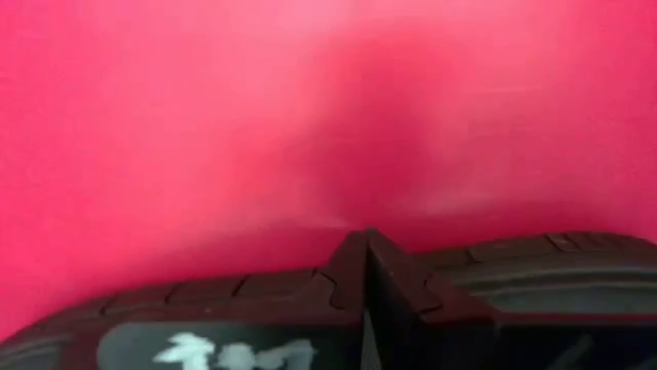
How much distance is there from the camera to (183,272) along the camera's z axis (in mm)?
121

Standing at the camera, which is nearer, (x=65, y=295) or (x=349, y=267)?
(x=349, y=267)

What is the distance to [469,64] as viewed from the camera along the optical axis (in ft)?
0.315

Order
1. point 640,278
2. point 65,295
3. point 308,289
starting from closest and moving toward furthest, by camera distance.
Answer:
point 308,289
point 640,278
point 65,295

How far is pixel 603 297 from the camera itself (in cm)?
9.5

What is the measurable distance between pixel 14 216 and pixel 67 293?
34mm

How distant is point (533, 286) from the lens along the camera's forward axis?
0.315 feet

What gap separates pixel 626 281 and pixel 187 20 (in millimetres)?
150

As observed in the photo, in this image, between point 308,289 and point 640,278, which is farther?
point 640,278

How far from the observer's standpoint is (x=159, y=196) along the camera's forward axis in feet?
0.372

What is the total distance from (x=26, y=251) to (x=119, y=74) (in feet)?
0.260

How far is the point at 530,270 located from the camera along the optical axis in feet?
0.321

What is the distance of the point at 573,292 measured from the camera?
9.6 cm

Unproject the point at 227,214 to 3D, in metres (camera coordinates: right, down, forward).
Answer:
(-0.035, 0.010, 0.114)

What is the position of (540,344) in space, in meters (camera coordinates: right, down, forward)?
(0.022, 0.017, 0.034)

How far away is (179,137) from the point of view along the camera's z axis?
0.108m

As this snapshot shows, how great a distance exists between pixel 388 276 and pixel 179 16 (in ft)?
0.309

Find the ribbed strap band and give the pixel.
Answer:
(513, 265)
